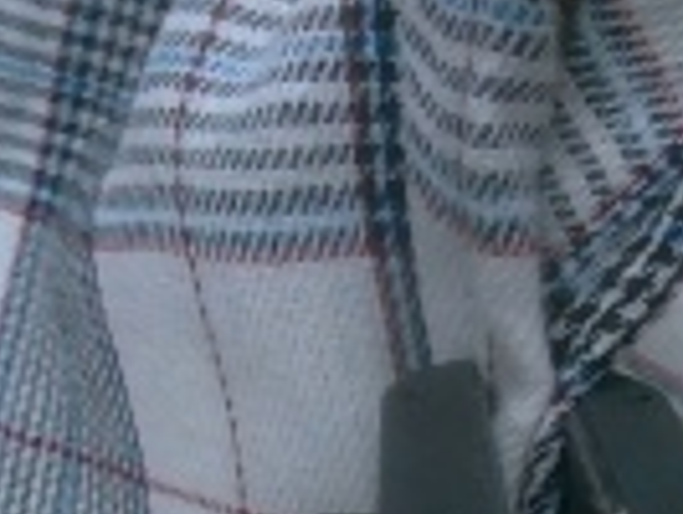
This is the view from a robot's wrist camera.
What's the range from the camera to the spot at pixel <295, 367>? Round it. It's 9 cm away.
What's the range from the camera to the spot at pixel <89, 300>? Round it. It's 11 cm away.
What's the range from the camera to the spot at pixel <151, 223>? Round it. It's 10 cm away.
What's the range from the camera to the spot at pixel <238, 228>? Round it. It's 9 cm away.
